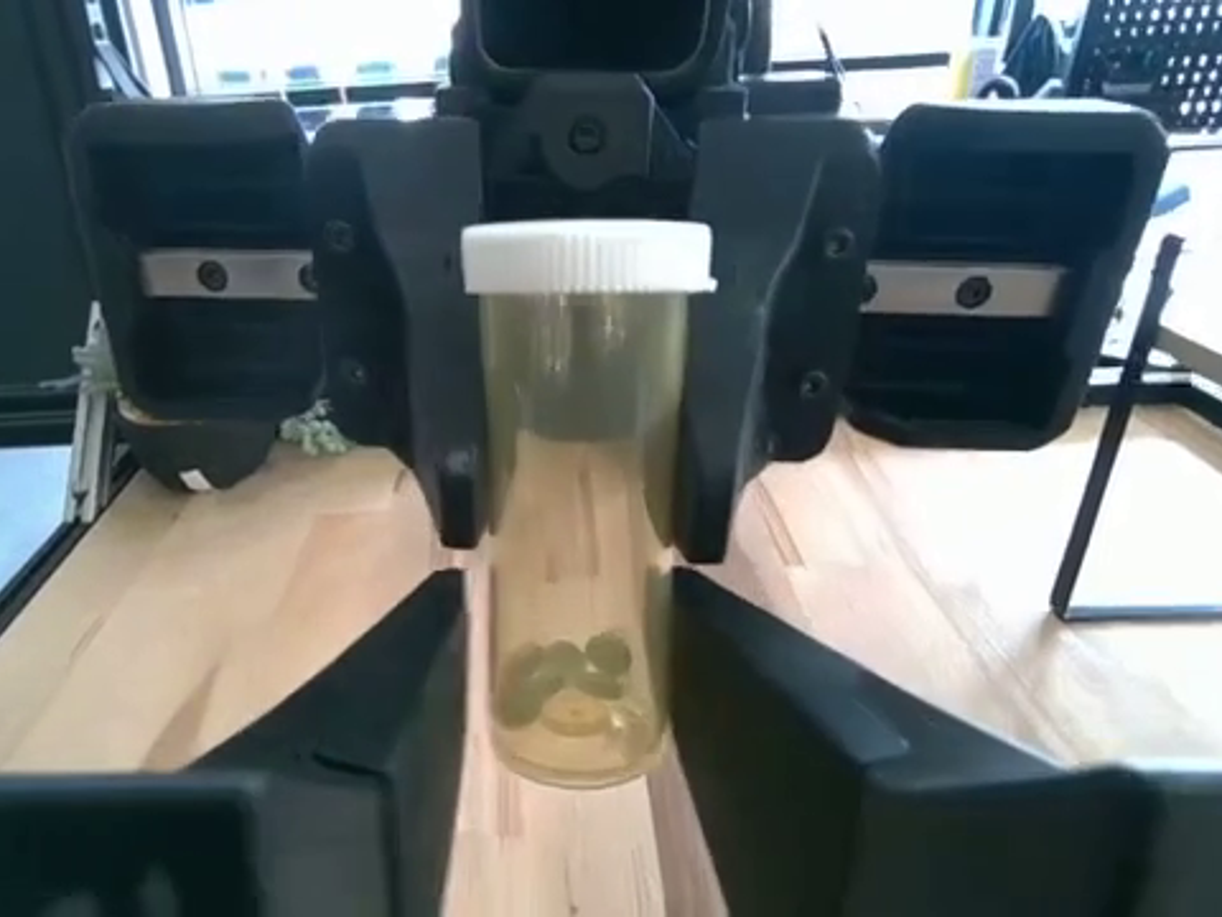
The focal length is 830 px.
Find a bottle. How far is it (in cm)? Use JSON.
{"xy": [584, 284], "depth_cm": 8.4}
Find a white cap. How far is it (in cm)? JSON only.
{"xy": [543, 255], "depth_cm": 8.3}
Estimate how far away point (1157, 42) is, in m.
1.772
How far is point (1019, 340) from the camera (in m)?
0.159
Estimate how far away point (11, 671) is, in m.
0.388
